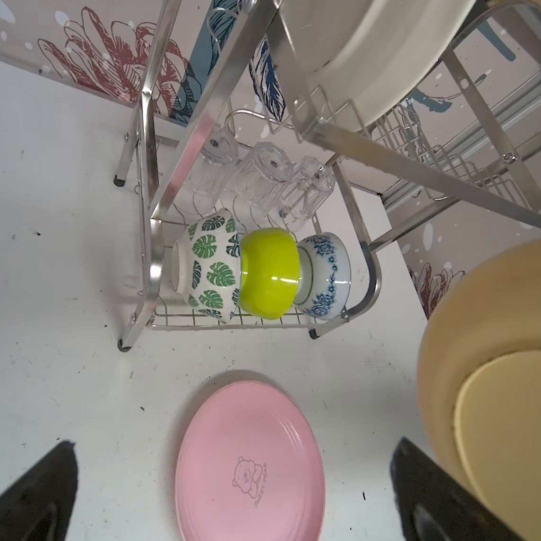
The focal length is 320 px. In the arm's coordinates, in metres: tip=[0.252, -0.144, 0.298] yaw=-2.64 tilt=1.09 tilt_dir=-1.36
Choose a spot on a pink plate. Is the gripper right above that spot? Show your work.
Pink plate: pixel (250, 471)
Spot straight below the gripper: (82, 474)
Gap right in the image ≈ 0.184 m
Gap up in the image ≈ 0.003 m
Image right, in the arm's axes = (cos(yaw), sin(yaw)) = (cos(-2.64), sin(-2.64)) = (-0.877, -0.481)
Image up, in the arm's axes = (-sin(yaw), cos(yaw)) = (0.481, -0.877)
Move = gap right × image right + gap up × image up = 0.184 × (-0.877, -0.481) + 0.003 × (0.481, -0.877) = (-0.160, -0.091) m
Goal = tip + move = (0.252, -0.144) + (-0.160, -0.091) = (0.092, -0.235) m
Length of the move = √((-0.160)² + (-0.091)²) = 0.184 m
Lined up (within 0.02 m)? 0.184 ≥ 0.02, so no
